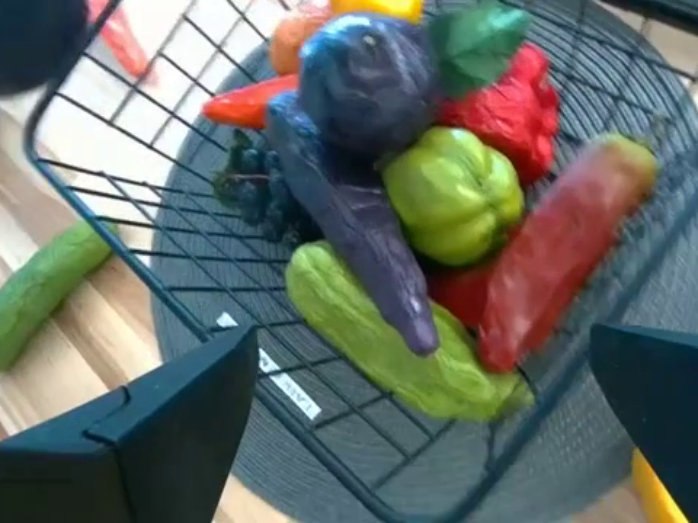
| closer to camera (the spot at pixel <580, 183> vs the spot at pixel <256, 404>) | spot at pixel <580, 183> |
| closer to camera (the spot at pixel <50, 461> vs the spot at pixel <172, 352>) | spot at pixel <50, 461> |
| closer to camera (the spot at pixel <666, 349> vs the spot at pixel <207, 172>) | spot at pixel <666, 349> |
| the spot at pixel <666, 349> ↔ the spot at pixel <256, 404> distance (centimeters) | 26.7 |
